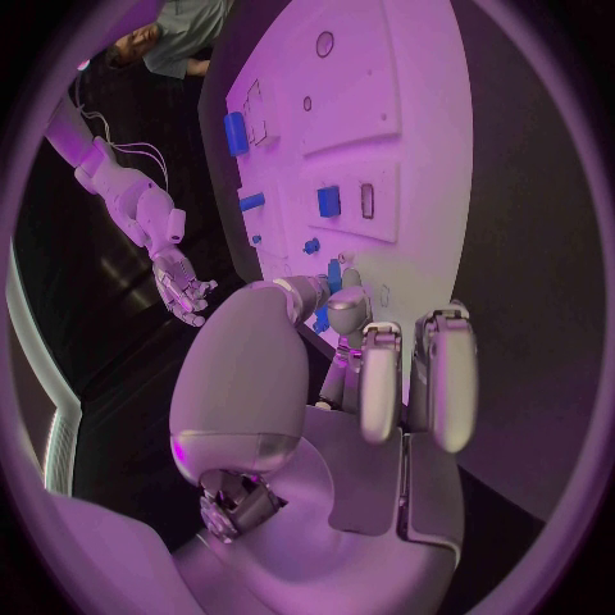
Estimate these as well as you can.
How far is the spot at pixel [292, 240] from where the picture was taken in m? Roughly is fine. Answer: 0.27 m
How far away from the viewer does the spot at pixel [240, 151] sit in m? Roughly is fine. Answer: 0.23 m
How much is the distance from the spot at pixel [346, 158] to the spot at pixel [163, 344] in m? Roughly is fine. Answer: 1.42 m
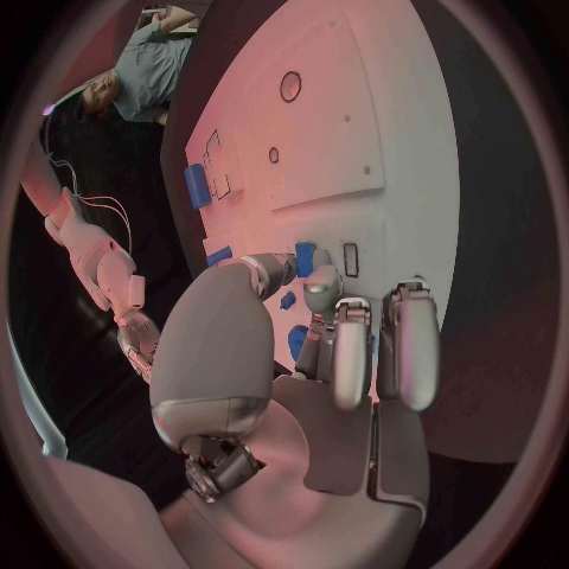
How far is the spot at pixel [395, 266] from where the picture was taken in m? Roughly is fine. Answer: 0.11 m
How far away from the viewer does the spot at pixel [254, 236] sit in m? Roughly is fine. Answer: 0.21 m
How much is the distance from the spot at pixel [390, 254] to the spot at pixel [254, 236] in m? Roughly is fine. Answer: 0.16 m
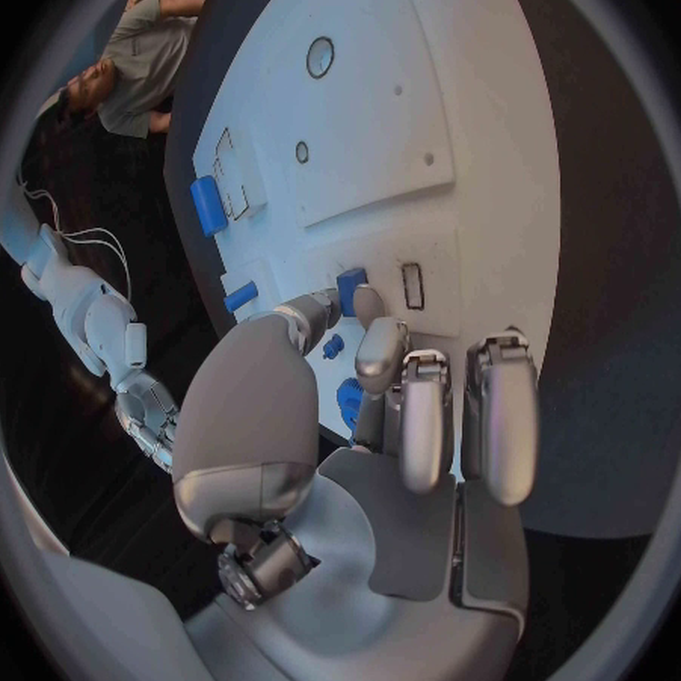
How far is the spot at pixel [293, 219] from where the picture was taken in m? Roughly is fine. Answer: 0.16 m
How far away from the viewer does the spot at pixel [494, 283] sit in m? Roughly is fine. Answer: 0.09 m
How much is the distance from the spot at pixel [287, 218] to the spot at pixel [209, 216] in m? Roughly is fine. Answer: 0.13 m
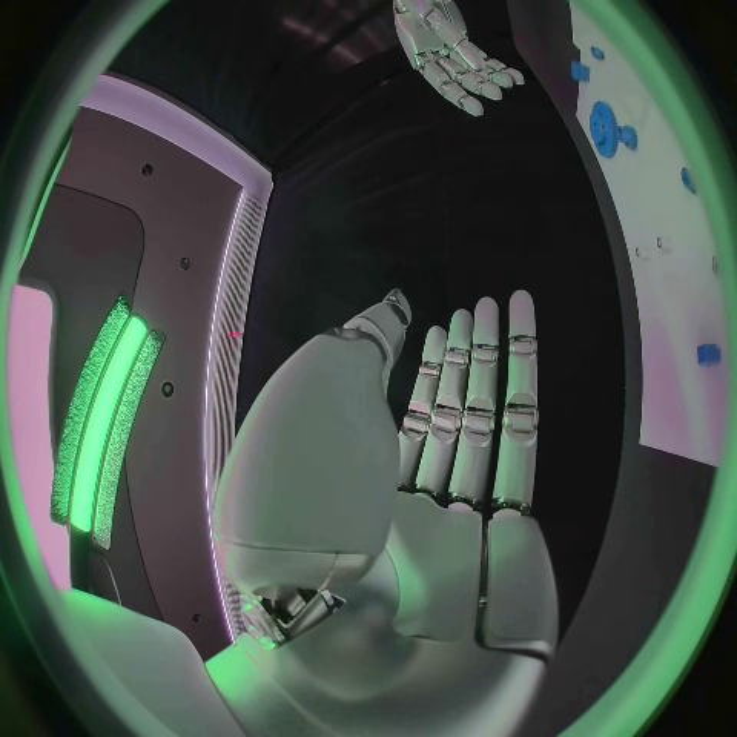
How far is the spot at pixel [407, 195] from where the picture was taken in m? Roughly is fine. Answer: 0.71 m
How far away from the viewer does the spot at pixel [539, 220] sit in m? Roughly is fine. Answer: 0.45 m
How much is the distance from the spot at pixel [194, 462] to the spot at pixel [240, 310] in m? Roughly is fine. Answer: 0.93 m
